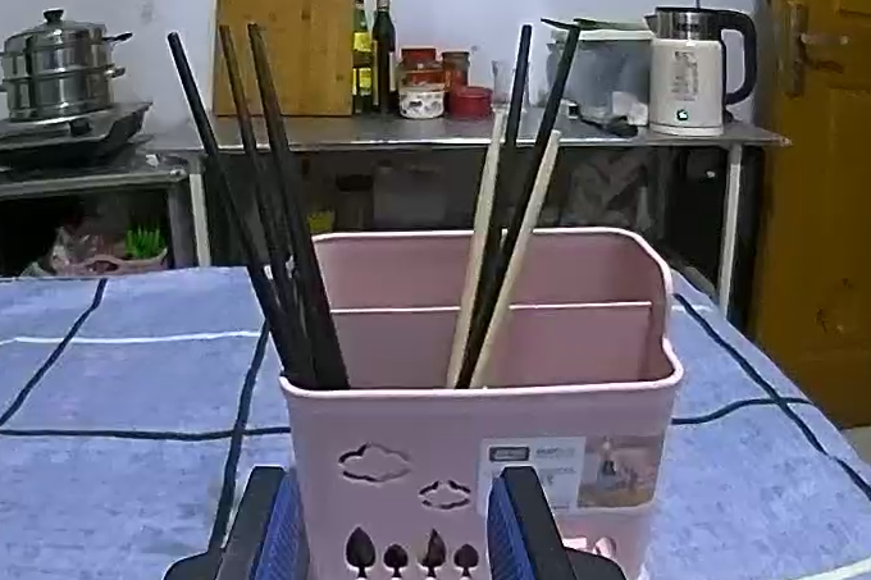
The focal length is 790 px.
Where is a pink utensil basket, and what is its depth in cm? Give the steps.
Location: (395, 456)
Endpoints: (292, 432), (669, 422)
Size in pixels = sqrt((669 - 292)**2 + (432 - 422)**2) = 377 px
True size ~ 13.7 cm
Distance = focal length * true size / size in pixels = 790 * 13.7 / 377 = 28.7 cm
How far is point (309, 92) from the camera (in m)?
1.678
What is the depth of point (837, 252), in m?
1.524
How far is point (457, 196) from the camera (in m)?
1.735
